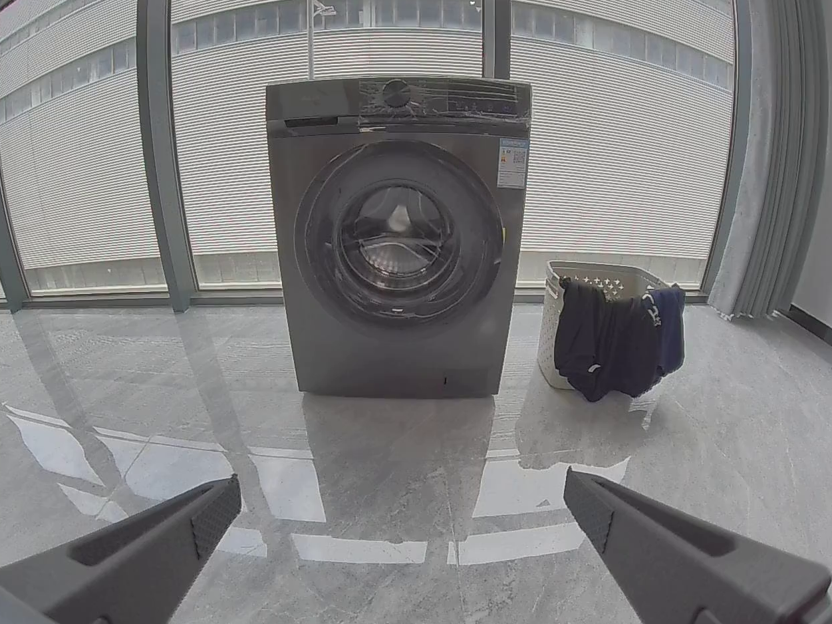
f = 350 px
how wide the grey washing machine at pixel (397, 179) is in metres? Format: JSON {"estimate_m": 0.580}
For this image, determine the depth of the basket at pixel (623, 282). In metres, please. Format: JSON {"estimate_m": 1.071}
